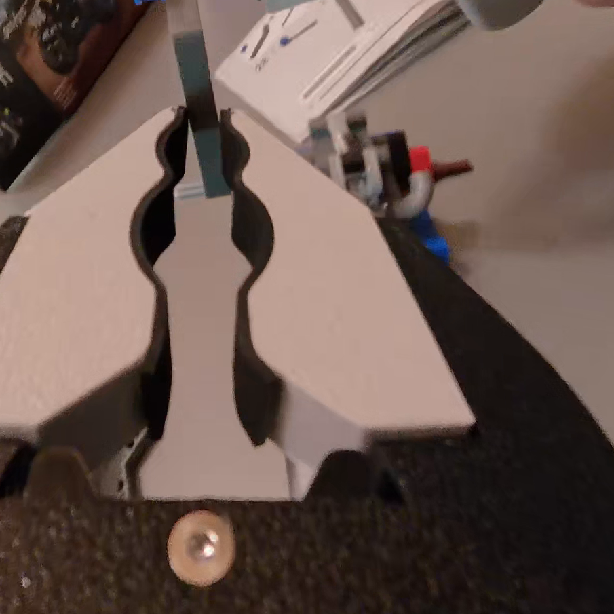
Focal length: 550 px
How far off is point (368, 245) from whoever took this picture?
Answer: I'd say 9.4 cm.
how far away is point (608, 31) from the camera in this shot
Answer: Maybe 26.0 cm.
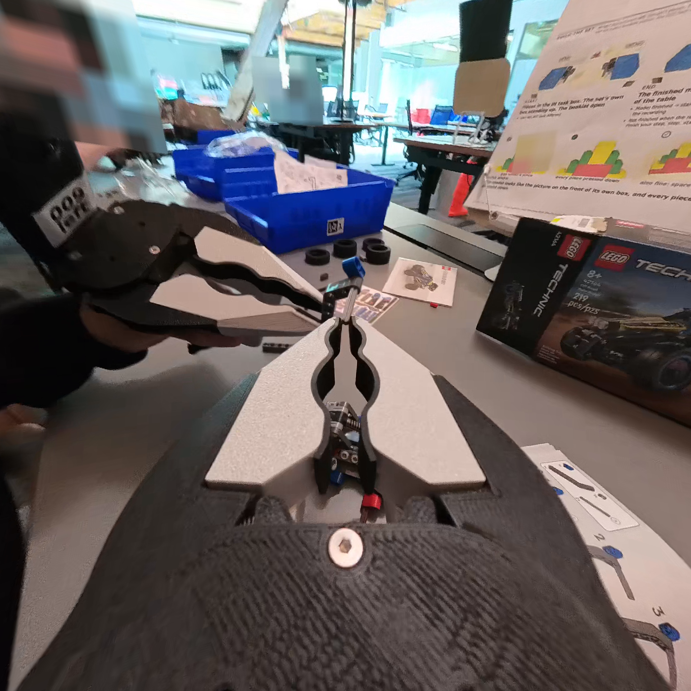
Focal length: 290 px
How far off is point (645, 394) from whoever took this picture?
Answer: I'd say 27.8 cm.
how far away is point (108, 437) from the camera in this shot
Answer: Maybe 23.4 cm.
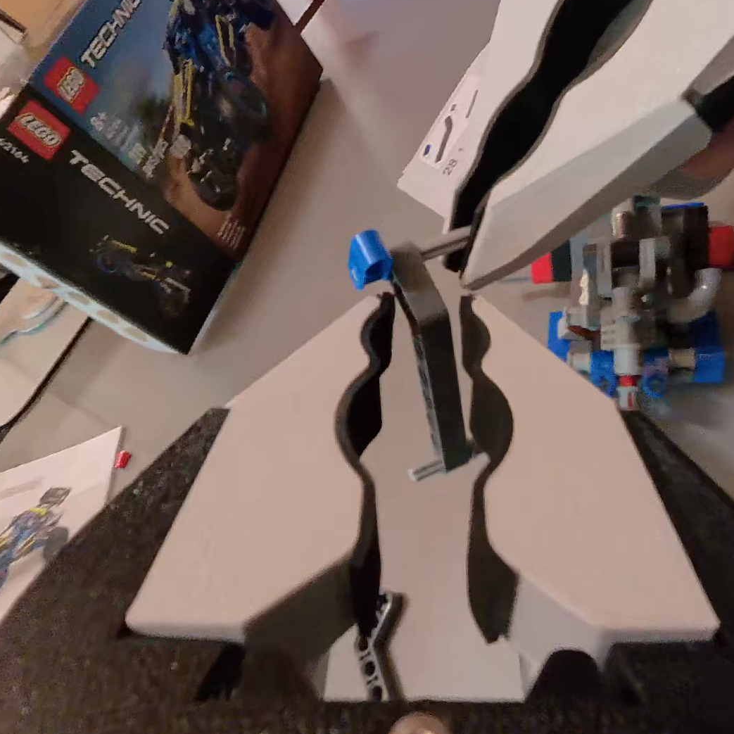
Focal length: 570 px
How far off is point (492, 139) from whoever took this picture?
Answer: I'd say 12.8 cm.
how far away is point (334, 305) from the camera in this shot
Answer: Maybe 30.8 cm.
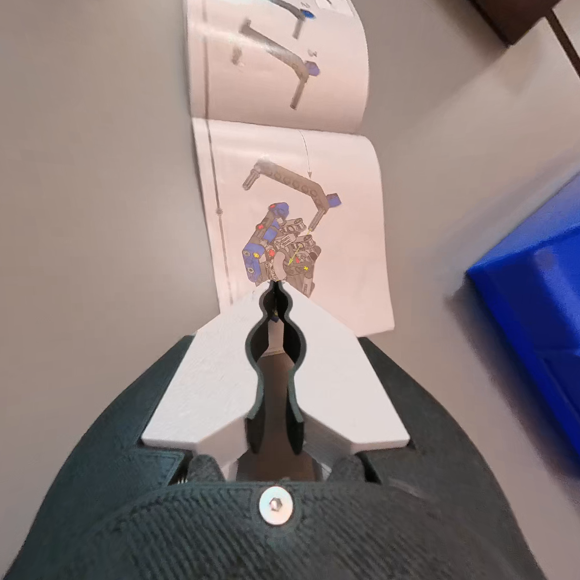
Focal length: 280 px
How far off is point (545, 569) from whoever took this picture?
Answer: I'd say 18.1 cm.
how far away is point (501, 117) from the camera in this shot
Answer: Maybe 25.6 cm.
